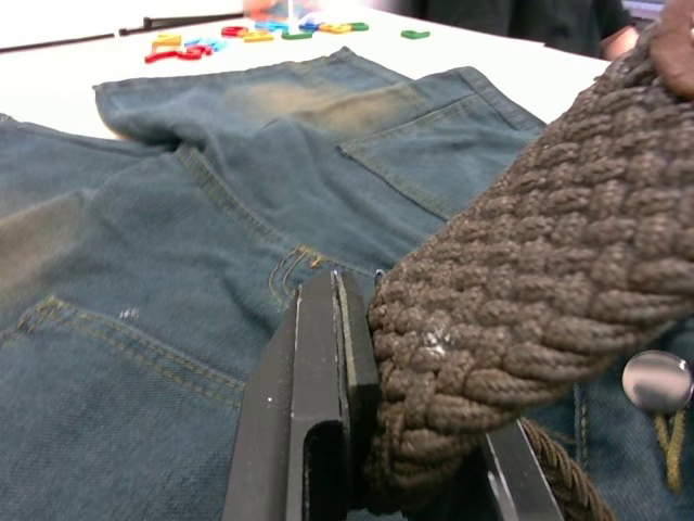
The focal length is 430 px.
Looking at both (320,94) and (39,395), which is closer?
(39,395)

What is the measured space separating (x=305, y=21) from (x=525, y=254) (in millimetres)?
713

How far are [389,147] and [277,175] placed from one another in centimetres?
9.1

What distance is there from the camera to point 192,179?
245mm

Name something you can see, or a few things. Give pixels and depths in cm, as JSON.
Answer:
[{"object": "brown braid", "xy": [519, 271], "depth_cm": 5.7}]

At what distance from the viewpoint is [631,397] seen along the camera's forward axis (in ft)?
0.479

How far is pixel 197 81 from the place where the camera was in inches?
16.41

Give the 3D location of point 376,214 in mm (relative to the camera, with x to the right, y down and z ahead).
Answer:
(18, -26, 239)

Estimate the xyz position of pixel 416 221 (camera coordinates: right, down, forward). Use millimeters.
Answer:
(40, -22, 239)

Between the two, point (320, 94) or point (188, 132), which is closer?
point (188, 132)

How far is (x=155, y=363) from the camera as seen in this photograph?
154 millimetres

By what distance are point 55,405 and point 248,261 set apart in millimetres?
94

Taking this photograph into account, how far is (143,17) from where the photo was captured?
1.956ft

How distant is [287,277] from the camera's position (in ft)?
0.640

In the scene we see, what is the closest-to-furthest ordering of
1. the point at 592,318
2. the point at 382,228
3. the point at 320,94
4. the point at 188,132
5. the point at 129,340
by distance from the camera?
the point at 592,318 < the point at 129,340 < the point at 382,228 < the point at 188,132 < the point at 320,94

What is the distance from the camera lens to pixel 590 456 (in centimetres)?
14.1

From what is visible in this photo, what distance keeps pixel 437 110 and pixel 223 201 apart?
0.213 m

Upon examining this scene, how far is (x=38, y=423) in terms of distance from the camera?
0.131 metres
